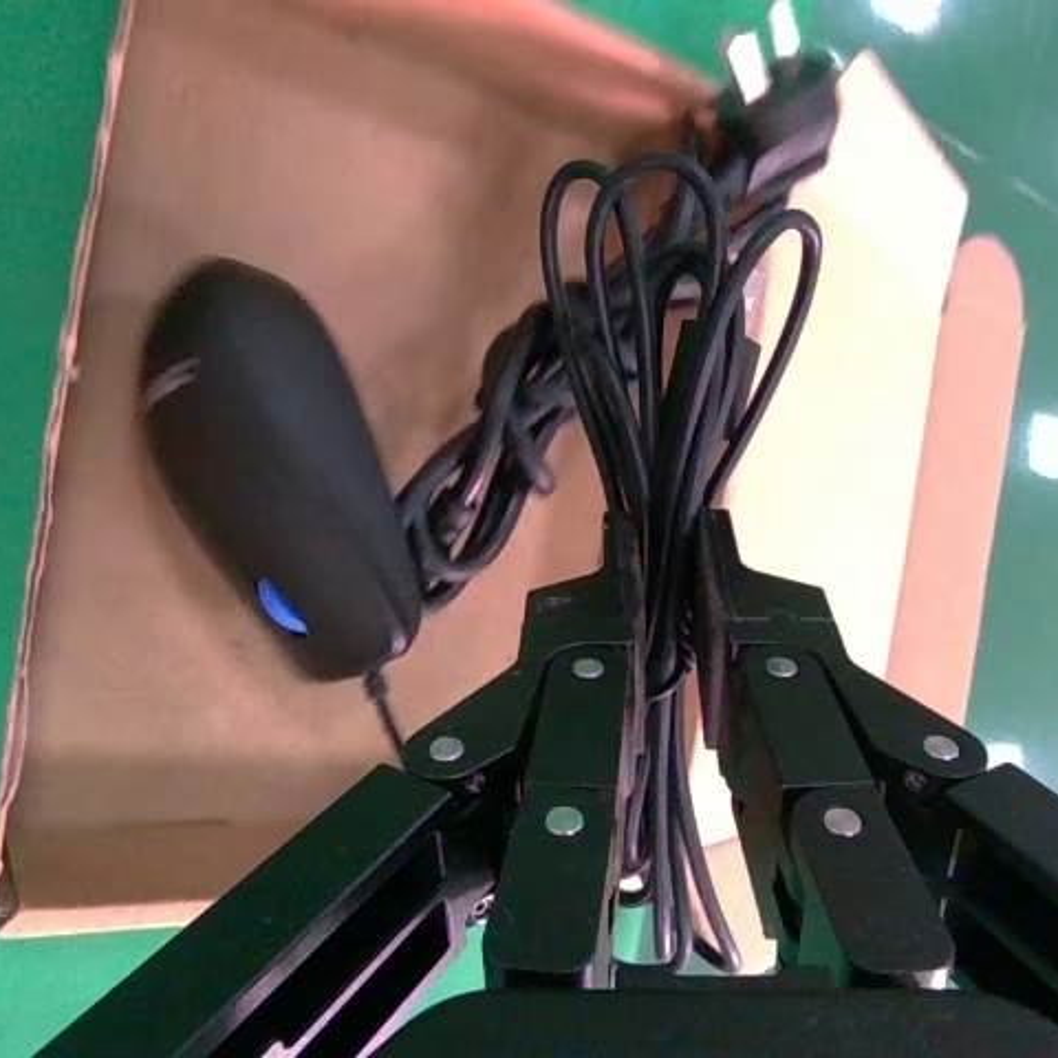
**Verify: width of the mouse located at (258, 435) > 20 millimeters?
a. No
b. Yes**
b.

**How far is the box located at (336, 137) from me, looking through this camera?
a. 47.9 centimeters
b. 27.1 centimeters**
b.

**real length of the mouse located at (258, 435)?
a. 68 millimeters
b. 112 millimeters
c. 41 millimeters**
b.

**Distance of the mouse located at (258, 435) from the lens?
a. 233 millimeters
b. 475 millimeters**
a.

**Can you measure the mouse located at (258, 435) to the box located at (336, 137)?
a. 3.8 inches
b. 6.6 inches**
a.

